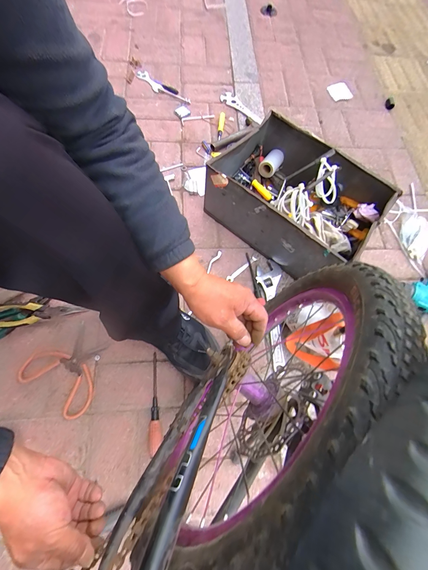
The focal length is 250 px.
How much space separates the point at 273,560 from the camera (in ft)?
0.468

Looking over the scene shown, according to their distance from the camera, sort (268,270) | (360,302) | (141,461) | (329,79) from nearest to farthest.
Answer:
1. (360,302)
2. (141,461)
3. (268,270)
4. (329,79)

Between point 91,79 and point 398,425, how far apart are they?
1.178ft

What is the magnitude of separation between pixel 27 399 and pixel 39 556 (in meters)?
0.344

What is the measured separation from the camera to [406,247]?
73.0cm

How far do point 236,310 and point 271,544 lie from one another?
0.773ft

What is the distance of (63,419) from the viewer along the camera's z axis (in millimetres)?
528

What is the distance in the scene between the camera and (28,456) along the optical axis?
304mm

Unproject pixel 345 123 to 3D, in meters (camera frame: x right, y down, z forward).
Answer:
(0.492, -0.603, 0.937)

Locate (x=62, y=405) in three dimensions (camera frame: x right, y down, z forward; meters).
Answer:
(-0.322, 0.257, 0.534)

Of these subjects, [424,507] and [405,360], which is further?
[405,360]

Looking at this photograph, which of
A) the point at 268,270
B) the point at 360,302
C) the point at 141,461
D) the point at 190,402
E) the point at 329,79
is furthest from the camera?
the point at 329,79

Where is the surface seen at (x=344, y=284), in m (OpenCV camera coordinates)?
(0.161, -0.001, 0.312)

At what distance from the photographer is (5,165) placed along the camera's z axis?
0.196 metres

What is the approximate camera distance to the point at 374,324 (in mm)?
206

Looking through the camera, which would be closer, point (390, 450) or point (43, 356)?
point (390, 450)

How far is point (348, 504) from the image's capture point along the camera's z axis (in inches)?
4.41

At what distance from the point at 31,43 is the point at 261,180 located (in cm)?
65.2

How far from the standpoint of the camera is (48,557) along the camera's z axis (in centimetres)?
27.8

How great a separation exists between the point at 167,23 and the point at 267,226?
3.436 feet

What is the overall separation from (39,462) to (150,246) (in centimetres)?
29.7

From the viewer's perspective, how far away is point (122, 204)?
30.3 cm

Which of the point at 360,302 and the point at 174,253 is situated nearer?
the point at 360,302
